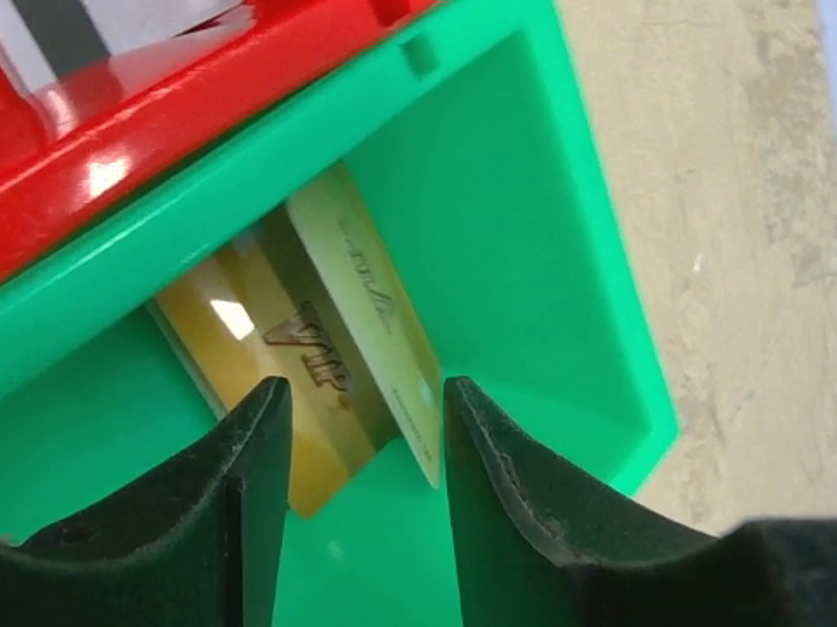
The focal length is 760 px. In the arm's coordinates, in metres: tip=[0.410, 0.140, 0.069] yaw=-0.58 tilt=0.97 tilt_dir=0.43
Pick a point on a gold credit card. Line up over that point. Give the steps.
Gold credit card: pixel (326, 213)
Going straight down, the gripper lands at: (257, 358)
Offset right in the image: about 0.013 m
Offset up in the image: about 0.035 m
Image right, in the arm's axes = (cos(yaw), sin(yaw)) = (cos(-0.58), sin(-0.58)) = (0.836, -0.548)
Image up, in the arm's axes = (-sin(yaw), cos(yaw)) = (0.548, 0.836)
Move = offset right * image right + offset up * image up = 0.013 * (0.836, -0.548) + 0.035 * (0.548, 0.836) = (0.030, 0.022) m
Goal = tip + move = (0.410, 0.140) + (0.030, 0.022) = (0.440, 0.162) m
Distance to move = sqrt(0.030^2 + 0.022^2) = 0.037 m
Lined up to begin with (within 0.02 m)? 0.037 >= 0.02, so no
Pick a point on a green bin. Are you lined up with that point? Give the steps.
Green bin: pixel (37, 404)
Going straight down, the gripper lands at: (257, 358)
Offset right in the image: about -0.048 m
Offset up in the image: about -0.007 m
Image right, in the arm's axes = (cos(yaw), sin(yaw)) = (cos(-0.58), sin(-0.58)) = (0.836, -0.548)
Image up, in the arm's axes = (-sin(yaw), cos(yaw)) = (0.548, 0.836)
Move = offset right * image right + offset up * image up = -0.048 * (0.836, -0.548) + (-0.007) * (0.548, 0.836) = (-0.044, 0.020) m
Goal = tip + move = (0.410, 0.140) + (-0.044, 0.020) = (0.366, 0.160) m
Distance to move = sqrt((-0.044)^2 + 0.020^2) = 0.048 m
Lined up (within 0.02 m)? 0.048 >= 0.02, so no
